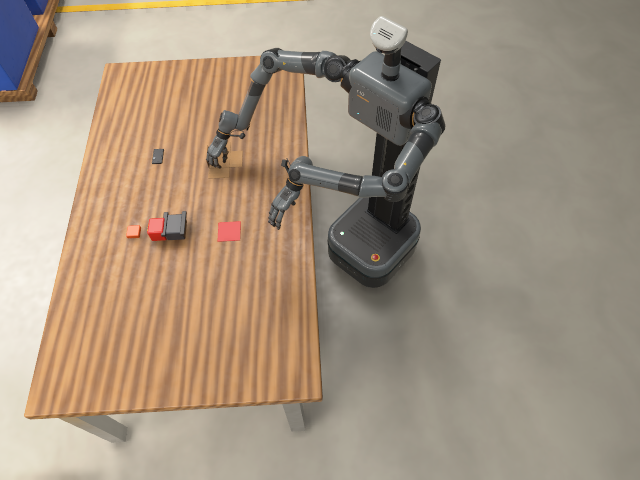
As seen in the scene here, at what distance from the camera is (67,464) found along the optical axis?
2509 mm

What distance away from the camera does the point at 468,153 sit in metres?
3.467

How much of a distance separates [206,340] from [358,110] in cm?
108.7

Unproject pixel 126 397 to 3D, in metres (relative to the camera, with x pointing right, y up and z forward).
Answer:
(-0.718, -0.585, 1.899)

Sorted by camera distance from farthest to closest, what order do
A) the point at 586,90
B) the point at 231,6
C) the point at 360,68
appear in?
the point at 231,6
the point at 586,90
the point at 360,68

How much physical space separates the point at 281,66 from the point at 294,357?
1160 millimetres

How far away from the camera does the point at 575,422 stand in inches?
101.22

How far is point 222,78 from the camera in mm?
2758

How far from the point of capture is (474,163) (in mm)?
3423

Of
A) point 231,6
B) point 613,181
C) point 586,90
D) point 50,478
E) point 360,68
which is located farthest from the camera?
point 231,6

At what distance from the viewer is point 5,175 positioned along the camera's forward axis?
343.5 cm

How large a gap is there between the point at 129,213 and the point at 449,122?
7.584 ft

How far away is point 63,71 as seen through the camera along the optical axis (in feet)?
12.946

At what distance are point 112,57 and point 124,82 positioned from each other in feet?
4.950

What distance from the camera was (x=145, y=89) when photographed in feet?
8.937

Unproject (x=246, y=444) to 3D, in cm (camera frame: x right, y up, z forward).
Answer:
(-36.5, -101.7, 254.3)

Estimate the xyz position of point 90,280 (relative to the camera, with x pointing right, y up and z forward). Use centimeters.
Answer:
(-96.4, -17.0, 214.9)

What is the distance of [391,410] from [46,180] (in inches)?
104.33

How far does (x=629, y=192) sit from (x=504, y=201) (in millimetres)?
812

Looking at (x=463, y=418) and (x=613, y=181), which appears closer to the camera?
(x=463, y=418)

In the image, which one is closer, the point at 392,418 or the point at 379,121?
the point at 379,121

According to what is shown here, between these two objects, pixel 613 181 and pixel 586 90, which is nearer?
pixel 613 181

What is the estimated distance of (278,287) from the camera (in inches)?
83.40
